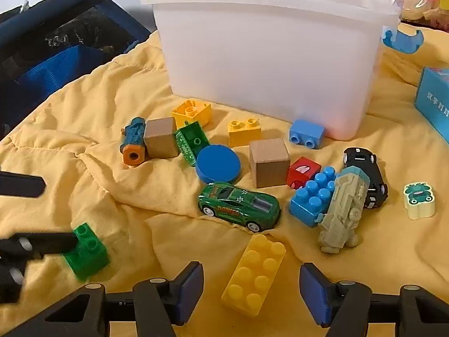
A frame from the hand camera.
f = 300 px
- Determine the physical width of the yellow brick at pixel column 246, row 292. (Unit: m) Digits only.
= 0.024
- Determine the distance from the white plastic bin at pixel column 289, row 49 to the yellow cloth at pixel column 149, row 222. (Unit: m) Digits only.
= 0.192
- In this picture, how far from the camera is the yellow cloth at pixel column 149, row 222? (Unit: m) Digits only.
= 0.222
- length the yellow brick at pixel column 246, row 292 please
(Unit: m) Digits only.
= 0.049
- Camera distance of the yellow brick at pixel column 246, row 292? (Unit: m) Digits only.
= 0.176
